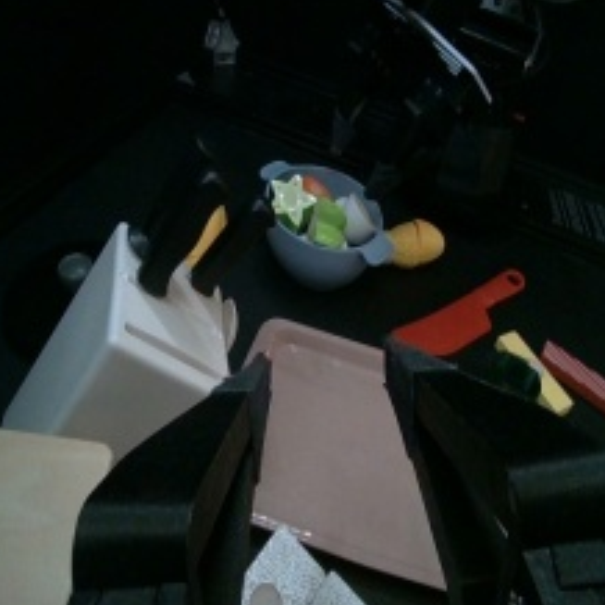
Please verify whether the lens is less than 1 inch from point [104, 586].
Answer: No
Which is further off, point [545, 395] or point [489, 212]?
Answer: Point [489, 212]
how far is point [104, 586] from point [489, 212] in real life
Measure in inches.
Answer: ~26.6 inches
please estimate depth for point [475, 203]
Measure in inches.
Answer: ~24.5 inches
So how far away from us is point [528, 104] in this picture (inches)?
Answer: ~31.2 inches
Where along the depth axis is point [478, 151], counting from the camera (inches)?
Answer: ~23.2 inches
Let me know the depth of point [389, 170]. Measure in inches.
Answer: ~17.3 inches
